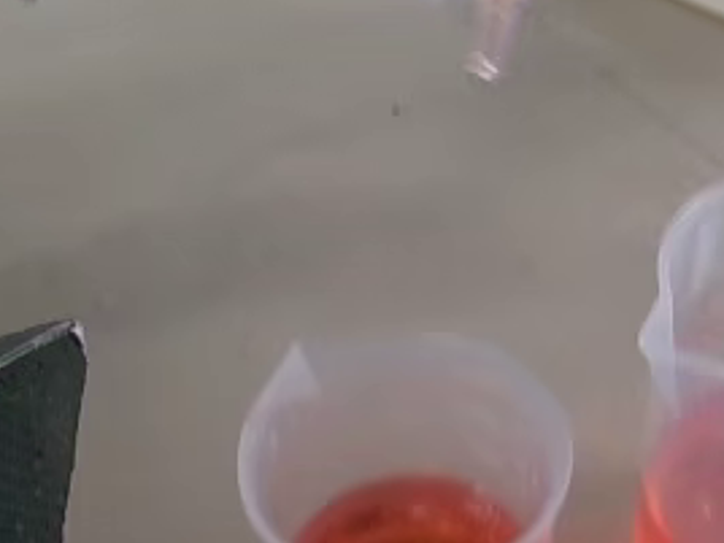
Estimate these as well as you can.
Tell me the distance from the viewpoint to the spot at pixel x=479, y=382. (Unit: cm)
about 26.5 centimetres
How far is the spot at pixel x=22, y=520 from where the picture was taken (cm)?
about 8.3 centimetres
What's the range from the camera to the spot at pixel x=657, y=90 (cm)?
about 49.7 centimetres
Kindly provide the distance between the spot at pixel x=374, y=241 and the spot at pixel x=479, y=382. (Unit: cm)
about 16.5 centimetres
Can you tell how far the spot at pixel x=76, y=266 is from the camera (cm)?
about 42.3 centimetres
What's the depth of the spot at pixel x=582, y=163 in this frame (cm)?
about 45.8 centimetres
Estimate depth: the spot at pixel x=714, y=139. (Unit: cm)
about 46.5 centimetres
